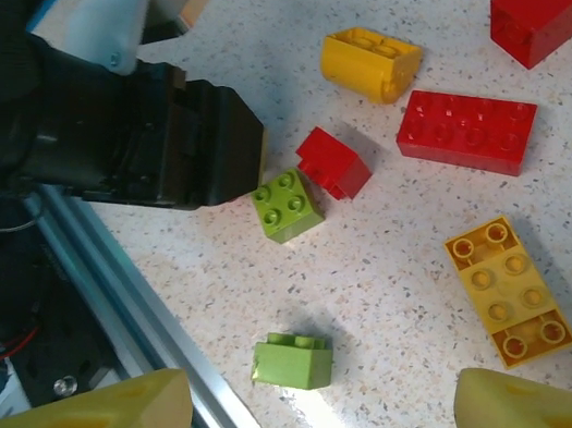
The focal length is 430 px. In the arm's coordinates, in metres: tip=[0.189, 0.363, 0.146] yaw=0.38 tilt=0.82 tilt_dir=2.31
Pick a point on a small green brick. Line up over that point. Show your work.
Small green brick: pixel (286, 208)
Going straight down, the gripper lands at: (417, 374)
Error right in the image ≈ -0.062 m
Error up in the image ≈ 0.089 m
Image right, in the arm's axes = (cos(yaw), sin(yaw)) = (cos(0.38), sin(0.38)) = (0.929, 0.371)
Image up, in the arm's axes = (-sin(yaw), cos(yaw)) = (-0.371, 0.929)
Move = error right × image right + error up × image up = -0.062 × (0.929, 0.371) + 0.089 × (-0.371, 0.929) = (-0.091, 0.060) m
New position = tip + move = (0.189, 0.363) + (-0.091, 0.060) = (0.098, 0.423) m
Length of the move = √((-0.091)² + 0.060²) = 0.109 m
Lined up before moving (within 0.02 m)? 0.109 ≥ 0.02, so no
